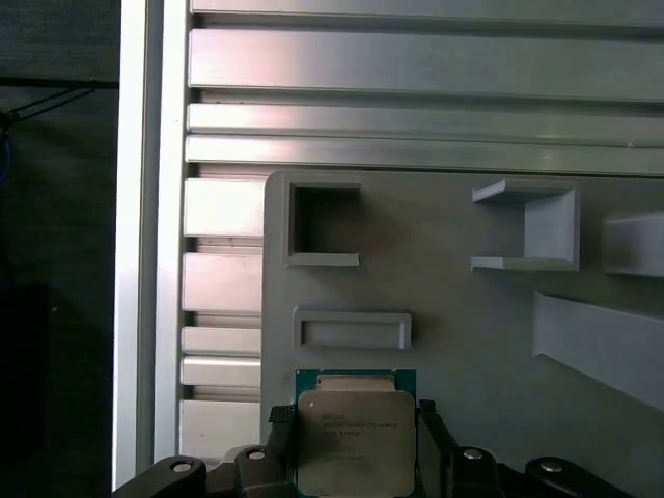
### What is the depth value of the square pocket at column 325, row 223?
0.211 meters

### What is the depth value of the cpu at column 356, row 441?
0.146 meters

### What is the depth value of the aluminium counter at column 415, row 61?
0.218 meters

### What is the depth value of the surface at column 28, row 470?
1.067 meters

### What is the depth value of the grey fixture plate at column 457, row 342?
0.213 meters

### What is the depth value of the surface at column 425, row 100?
0.219 meters

